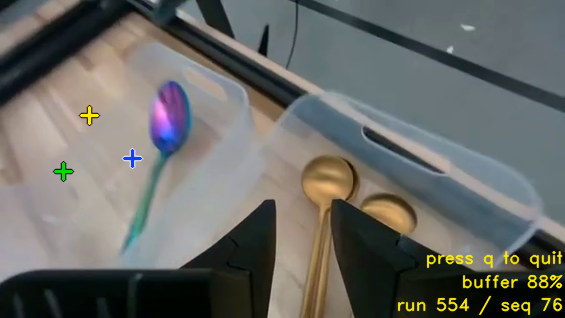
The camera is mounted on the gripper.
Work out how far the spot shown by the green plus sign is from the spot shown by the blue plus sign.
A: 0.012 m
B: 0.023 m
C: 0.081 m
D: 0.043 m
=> C
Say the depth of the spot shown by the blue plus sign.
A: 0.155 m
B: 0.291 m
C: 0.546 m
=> B
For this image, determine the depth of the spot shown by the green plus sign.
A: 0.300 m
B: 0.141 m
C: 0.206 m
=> A
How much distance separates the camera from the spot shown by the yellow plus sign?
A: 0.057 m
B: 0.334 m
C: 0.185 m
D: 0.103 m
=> B
